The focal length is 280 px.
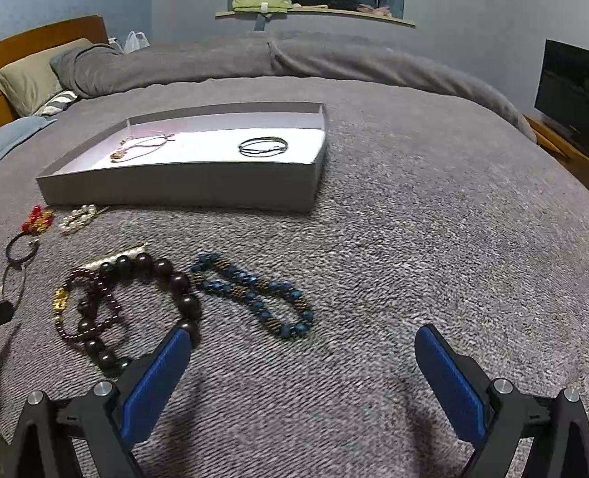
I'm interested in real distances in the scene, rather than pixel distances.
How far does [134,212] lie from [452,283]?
230 millimetres

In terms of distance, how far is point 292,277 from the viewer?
159 millimetres

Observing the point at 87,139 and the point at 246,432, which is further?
the point at 87,139

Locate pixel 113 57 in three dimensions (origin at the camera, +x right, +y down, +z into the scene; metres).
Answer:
(-0.883, -0.899, 0.933)

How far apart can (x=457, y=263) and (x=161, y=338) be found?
187 mm

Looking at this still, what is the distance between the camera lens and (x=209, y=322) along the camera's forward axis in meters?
0.143

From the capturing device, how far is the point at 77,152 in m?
0.256

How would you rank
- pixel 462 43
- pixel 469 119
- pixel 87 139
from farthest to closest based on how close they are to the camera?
pixel 462 43 → pixel 469 119 → pixel 87 139

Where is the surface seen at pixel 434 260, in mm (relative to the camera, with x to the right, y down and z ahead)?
(89, 13, 161)

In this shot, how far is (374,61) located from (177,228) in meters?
0.743

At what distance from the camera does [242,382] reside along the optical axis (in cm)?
12.0

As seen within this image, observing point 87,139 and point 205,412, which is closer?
point 205,412

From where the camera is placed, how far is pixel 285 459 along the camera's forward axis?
9.4cm

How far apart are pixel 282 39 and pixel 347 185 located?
2.571 ft

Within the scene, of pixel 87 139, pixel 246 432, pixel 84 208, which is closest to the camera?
pixel 246 432

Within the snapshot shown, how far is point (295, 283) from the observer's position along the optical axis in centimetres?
15.7

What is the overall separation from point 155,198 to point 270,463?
188 mm

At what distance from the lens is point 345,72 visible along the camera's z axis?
670mm

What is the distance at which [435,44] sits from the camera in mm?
1661

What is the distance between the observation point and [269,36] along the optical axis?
1033 mm

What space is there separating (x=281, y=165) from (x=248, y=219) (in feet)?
0.141

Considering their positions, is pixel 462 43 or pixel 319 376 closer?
pixel 319 376

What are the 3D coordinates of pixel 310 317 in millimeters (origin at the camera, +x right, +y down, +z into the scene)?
(8, 41, 141)
